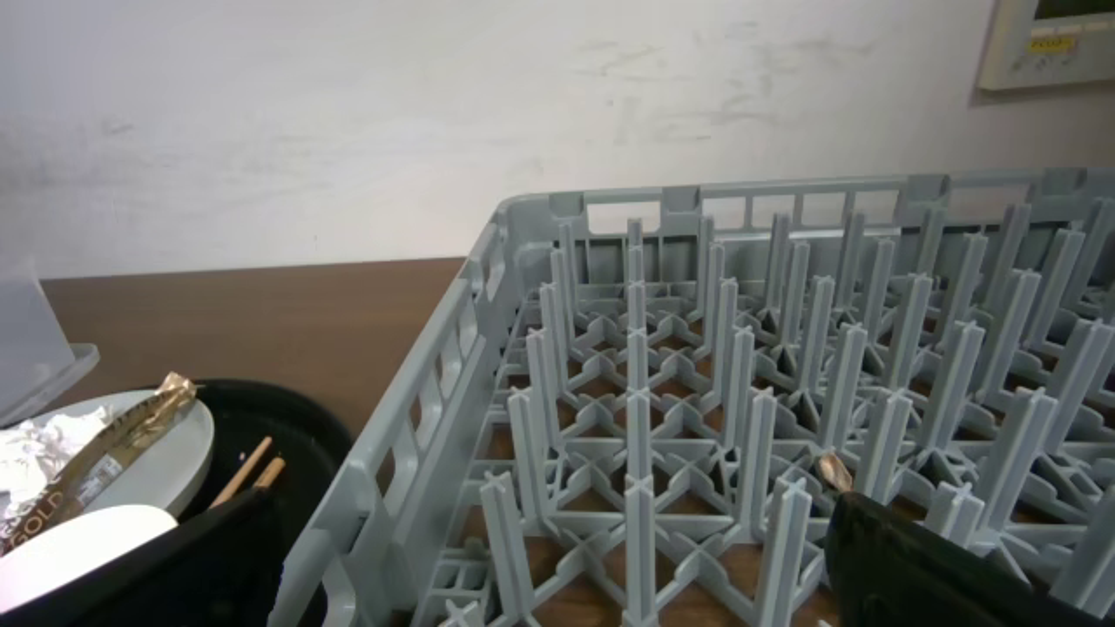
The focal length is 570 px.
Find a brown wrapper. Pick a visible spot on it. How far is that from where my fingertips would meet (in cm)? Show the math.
Where the fingertips would meet: pixel (551, 519), depth: about 9.5 cm
Brown wrapper: pixel (133, 432), depth: about 37.5 cm
Forward = object depth - fingertip depth = 37.5 - 9.5 = 28.0 cm
Right of the fingertips: about -28.0 cm
Down from the fingertips: about 4.6 cm
Total distance = sqrt(forward^2 + right^2 + down^2) = sqrt(28.0^2 + (-28.0)^2 + 4.6^2) = 39.9 cm
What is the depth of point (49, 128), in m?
0.62
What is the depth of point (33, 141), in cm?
62.5
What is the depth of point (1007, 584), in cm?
6.3
